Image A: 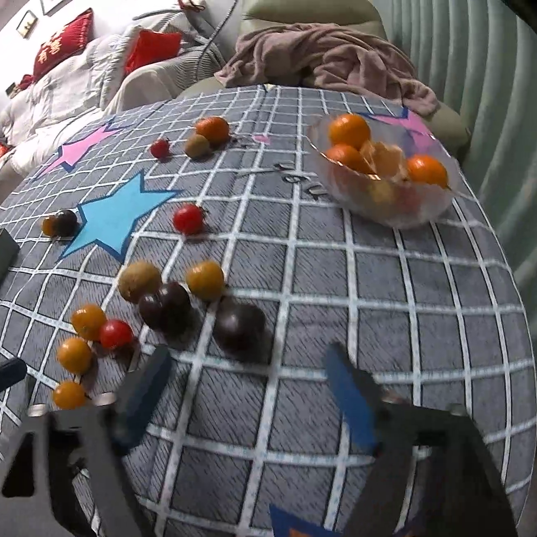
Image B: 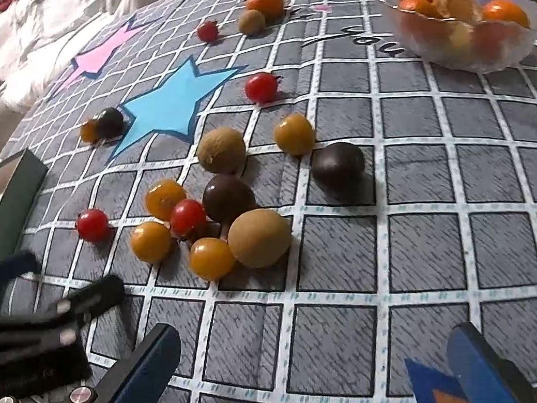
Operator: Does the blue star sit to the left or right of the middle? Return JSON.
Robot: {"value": "left"}
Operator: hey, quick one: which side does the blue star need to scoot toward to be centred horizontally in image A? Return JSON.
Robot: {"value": "right"}
